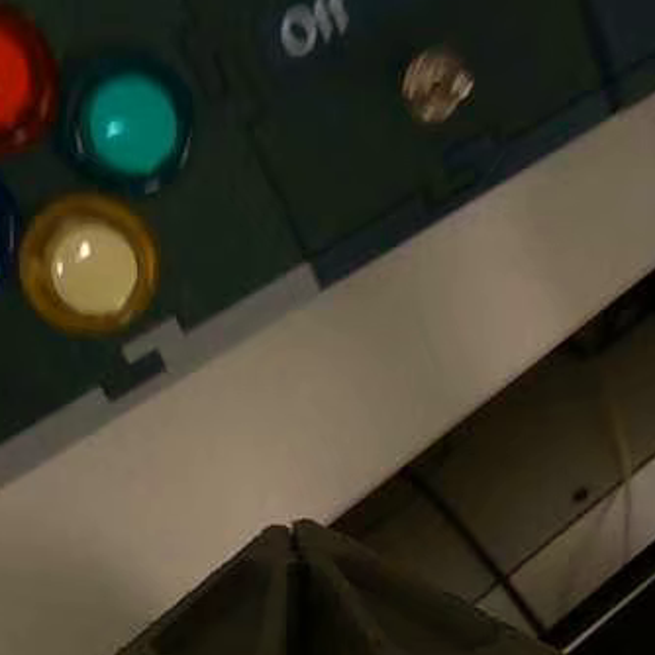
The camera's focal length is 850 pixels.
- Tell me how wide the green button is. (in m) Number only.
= 0.021
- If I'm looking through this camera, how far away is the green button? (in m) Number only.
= 0.183
